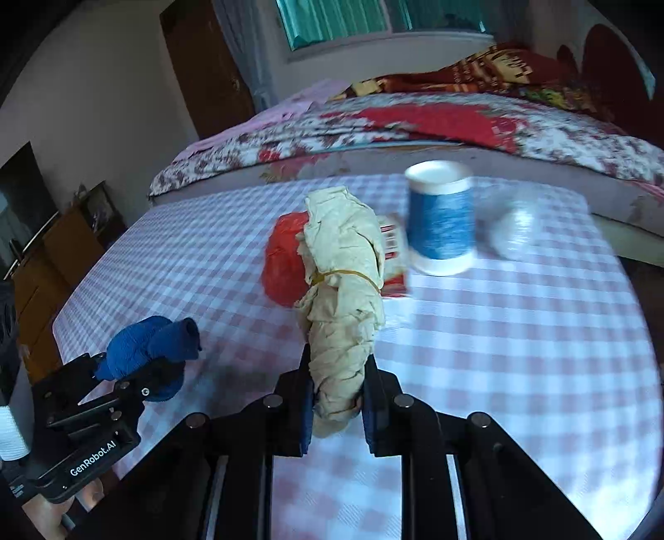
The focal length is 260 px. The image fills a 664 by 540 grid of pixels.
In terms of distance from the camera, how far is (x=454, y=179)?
166mm

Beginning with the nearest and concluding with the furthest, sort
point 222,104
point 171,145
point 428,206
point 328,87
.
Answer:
point 428,206 < point 328,87 < point 222,104 < point 171,145

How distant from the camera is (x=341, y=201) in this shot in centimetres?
11.4

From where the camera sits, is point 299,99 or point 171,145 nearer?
point 299,99

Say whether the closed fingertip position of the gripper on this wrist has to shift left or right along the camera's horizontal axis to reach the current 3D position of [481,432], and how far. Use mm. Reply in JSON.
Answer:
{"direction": "right", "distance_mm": 43}

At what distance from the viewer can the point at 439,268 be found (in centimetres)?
20.6

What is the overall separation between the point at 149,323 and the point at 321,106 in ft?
3.622

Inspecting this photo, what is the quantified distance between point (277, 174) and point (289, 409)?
1.816 feet

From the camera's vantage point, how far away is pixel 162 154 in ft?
6.278

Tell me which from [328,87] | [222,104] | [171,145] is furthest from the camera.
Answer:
[171,145]

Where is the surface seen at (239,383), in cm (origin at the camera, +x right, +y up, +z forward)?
(-7.7, -7.9, 18.6)

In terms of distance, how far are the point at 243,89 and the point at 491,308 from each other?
2.348 m

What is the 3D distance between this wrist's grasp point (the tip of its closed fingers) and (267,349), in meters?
0.096

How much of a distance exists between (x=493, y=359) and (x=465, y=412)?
0.141 feet

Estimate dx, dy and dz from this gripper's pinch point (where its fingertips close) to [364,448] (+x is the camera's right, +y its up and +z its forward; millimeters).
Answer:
(17, -62, 2)

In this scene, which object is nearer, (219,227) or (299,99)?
(219,227)

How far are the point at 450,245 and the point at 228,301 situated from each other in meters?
0.226

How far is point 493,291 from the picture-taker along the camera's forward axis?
18.5cm

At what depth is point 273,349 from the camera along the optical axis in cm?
20.3

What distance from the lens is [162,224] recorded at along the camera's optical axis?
518mm

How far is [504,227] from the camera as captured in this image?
188mm

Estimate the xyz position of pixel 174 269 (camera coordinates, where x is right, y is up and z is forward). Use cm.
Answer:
(-25.5, 2.7, 34.6)

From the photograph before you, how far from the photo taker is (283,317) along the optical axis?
0.741 feet

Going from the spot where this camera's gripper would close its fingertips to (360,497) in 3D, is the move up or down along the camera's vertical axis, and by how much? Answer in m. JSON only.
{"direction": "down", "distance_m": 0.084}

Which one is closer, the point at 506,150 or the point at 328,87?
the point at 506,150

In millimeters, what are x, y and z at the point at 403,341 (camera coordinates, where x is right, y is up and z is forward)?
(50, -40, 178)

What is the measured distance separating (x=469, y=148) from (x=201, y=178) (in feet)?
2.183
